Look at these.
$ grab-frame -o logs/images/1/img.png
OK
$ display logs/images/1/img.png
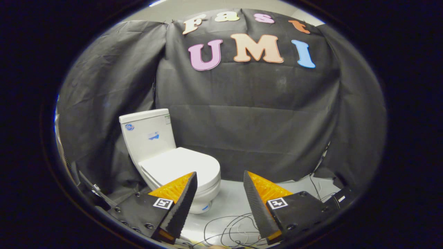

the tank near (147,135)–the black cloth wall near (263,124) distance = 75.8 cm.
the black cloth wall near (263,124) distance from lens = 75.9 cm.
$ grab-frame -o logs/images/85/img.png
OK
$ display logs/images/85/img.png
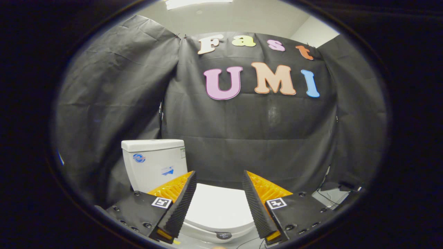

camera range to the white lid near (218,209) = 31.7 cm.
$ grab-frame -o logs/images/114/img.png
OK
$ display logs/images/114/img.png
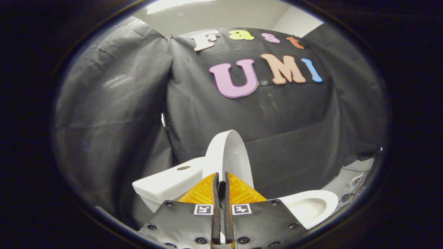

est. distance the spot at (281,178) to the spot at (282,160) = 14.9 cm.
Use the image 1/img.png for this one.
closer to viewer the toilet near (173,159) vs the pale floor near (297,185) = The toilet.
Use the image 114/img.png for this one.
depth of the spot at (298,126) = 65.2 cm.
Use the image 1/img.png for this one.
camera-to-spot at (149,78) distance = 72.2 cm.
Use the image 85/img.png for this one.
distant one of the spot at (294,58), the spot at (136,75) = The spot at (294,58).
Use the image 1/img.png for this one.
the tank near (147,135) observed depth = 56.1 cm.
